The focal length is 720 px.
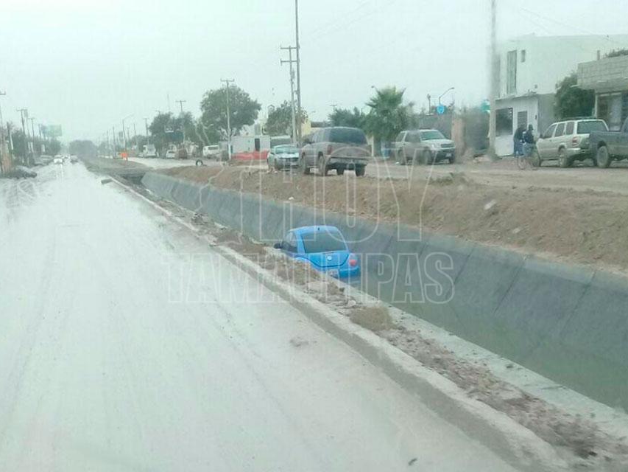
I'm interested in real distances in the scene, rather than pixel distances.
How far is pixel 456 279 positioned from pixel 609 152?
16.2m

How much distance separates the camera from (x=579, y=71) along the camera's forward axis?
120 ft

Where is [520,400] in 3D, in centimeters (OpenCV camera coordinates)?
(178, 141, 619)

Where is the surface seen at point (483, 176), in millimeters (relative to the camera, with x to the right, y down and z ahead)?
(5709, -1998, 24194)

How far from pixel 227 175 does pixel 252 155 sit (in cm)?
2623

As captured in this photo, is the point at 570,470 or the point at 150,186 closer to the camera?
the point at 570,470

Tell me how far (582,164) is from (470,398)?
26.2m

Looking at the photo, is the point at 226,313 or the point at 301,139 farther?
the point at 301,139

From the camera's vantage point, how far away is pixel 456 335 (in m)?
10.2

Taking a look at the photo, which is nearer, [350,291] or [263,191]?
[350,291]

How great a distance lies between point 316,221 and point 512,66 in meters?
31.8

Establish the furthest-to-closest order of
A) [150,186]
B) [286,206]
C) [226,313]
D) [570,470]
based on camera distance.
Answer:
[150,186]
[286,206]
[226,313]
[570,470]

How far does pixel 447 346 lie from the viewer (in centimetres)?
883

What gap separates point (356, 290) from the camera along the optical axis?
1179 centimetres

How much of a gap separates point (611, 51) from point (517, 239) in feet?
128

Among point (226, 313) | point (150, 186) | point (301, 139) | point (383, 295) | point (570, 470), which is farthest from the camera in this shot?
point (150, 186)

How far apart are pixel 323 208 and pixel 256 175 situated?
1214cm

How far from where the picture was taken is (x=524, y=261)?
10538 millimetres

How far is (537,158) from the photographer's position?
30.6 metres

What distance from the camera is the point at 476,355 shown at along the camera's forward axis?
8.47 metres

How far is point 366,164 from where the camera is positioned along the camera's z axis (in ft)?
91.2

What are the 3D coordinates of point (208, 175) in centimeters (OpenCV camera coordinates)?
(-602, -347, 4129)

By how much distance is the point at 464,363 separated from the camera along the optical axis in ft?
24.9
